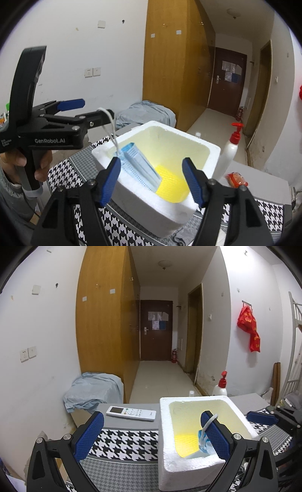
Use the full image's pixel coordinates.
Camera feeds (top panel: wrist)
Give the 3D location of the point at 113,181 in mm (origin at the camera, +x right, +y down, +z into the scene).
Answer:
(-33, 47, 93)

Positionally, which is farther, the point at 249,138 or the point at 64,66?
the point at 249,138

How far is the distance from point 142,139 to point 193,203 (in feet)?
0.575

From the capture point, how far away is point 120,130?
1.804 ft

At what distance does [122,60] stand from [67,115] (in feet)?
2.731

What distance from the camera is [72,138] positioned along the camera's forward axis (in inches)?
3.05

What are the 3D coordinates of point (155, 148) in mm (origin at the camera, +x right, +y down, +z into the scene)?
(10, 50, 292)

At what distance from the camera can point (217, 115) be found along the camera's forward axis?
2.906 metres

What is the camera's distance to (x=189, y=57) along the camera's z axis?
116.1 cm

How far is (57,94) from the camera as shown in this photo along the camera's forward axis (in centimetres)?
70.4

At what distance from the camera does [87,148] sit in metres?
0.411

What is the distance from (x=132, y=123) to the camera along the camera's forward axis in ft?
2.007

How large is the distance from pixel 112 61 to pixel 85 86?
386mm

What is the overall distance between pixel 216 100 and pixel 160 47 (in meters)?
2.767

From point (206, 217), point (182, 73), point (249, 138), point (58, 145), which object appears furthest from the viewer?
point (249, 138)

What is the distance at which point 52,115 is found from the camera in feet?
0.309

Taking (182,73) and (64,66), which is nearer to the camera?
(64,66)
